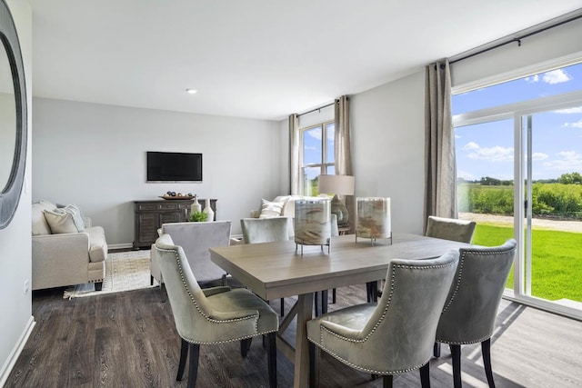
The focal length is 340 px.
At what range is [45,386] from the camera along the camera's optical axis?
2012mm

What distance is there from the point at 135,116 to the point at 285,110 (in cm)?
287

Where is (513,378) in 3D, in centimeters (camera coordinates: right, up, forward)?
(136, -113, 209)

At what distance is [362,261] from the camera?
6.18 feet

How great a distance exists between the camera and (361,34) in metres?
3.29

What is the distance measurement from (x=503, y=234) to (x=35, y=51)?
17.9 ft

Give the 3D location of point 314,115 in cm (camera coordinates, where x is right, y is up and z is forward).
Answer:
(45, 153, 670)

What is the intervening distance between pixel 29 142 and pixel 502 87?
14.5 ft

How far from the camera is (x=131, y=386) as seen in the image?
201cm

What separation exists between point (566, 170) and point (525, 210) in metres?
0.51

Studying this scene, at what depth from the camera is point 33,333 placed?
8.88ft

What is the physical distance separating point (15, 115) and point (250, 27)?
2.01m

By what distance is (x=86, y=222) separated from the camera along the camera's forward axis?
5.60m

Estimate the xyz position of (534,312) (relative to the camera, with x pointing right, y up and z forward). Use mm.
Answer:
(2256, -1096, 3170)

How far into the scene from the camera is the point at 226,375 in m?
2.13

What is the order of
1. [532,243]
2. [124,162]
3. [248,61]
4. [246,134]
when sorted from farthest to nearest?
[246,134]
[124,162]
[248,61]
[532,243]

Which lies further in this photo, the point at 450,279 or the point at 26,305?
the point at 26,305

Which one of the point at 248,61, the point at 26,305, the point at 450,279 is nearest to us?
the point at 450,279

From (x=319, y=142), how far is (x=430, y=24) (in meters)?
3.76

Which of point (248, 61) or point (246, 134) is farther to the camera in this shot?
point (246, 134)

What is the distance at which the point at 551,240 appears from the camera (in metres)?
3.28

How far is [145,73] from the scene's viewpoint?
14.7 feet

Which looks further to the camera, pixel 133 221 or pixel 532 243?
pixel 133 221
